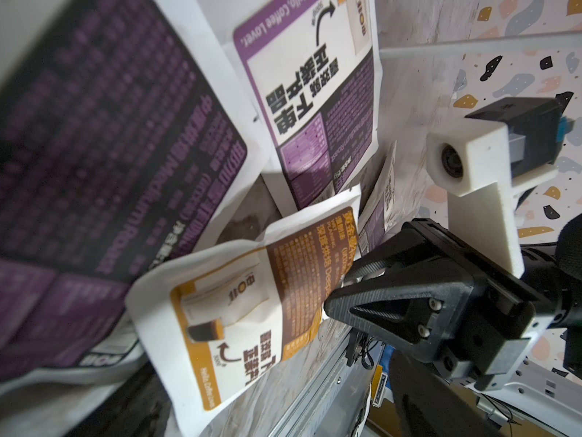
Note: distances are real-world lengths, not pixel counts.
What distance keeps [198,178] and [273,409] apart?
0.201 metres

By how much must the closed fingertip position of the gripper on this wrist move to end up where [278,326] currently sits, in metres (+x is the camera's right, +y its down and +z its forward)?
(-0.002, -0.009, 0.014)

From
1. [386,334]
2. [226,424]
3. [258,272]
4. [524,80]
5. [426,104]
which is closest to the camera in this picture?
[258,272]

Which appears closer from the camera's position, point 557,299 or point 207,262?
point 207,262

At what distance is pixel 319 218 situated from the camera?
0.114 m

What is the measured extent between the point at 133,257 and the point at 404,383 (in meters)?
0.093

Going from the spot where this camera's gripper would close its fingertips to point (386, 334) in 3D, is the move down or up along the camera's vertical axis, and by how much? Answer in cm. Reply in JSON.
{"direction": "down", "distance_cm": 2.1}

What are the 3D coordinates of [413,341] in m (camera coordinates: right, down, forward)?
(0.082, 0.078, 0.166)

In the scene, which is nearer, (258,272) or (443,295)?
(258,272)

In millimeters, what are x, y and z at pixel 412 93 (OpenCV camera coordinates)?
(129, -124, 273)

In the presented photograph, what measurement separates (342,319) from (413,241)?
0.074 meters

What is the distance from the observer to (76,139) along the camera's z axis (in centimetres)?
4.7

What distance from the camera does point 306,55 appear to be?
9.8 cm

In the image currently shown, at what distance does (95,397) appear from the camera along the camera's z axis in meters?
0.074

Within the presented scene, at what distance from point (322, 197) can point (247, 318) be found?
7.8 centimetres

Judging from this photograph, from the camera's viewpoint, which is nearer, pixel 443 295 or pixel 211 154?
pixel 211 154

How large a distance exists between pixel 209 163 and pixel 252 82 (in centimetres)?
3.1

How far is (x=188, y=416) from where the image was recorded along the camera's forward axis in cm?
9.9

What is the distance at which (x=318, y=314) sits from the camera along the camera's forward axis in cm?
13.2

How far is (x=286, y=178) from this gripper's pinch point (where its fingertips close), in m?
0.074

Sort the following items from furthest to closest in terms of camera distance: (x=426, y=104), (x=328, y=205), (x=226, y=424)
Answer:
(x=426, y=104) > (x=226, y=424) > (x=328, y=205)

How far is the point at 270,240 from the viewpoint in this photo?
99 millimetres

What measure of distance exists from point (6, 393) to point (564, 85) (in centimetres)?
75.2

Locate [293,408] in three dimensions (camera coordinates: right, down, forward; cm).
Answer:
(0.2, 17.5, 23.5)

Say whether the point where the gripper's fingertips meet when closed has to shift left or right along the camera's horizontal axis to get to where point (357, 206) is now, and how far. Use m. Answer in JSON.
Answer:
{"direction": "right", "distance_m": 0.038}

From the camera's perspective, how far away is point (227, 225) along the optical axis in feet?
0.331

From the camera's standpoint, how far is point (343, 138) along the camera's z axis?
0.137m
